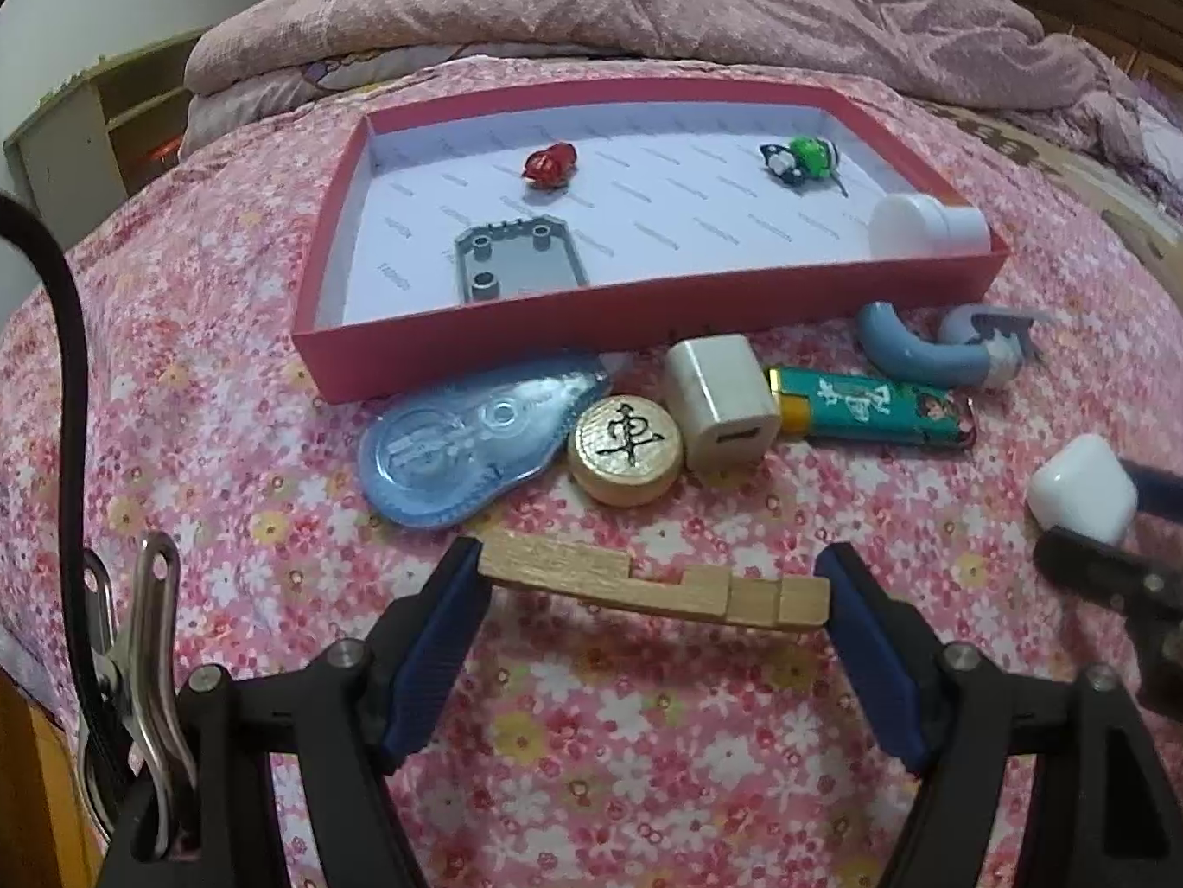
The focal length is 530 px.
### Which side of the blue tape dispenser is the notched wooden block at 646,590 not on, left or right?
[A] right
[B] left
[B] left

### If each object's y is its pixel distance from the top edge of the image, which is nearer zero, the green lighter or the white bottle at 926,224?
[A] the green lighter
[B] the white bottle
[B] the white bottle

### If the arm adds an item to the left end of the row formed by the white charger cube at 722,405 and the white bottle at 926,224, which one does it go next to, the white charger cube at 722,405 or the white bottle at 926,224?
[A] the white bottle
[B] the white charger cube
[B] the white charger cube

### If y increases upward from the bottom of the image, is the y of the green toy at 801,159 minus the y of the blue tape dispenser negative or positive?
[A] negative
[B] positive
[B] positive

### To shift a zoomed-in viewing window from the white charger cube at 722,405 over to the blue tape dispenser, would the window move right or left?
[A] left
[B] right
[A] left

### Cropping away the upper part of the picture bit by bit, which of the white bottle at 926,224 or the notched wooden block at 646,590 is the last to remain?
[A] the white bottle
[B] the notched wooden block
[B] the notched wooden block

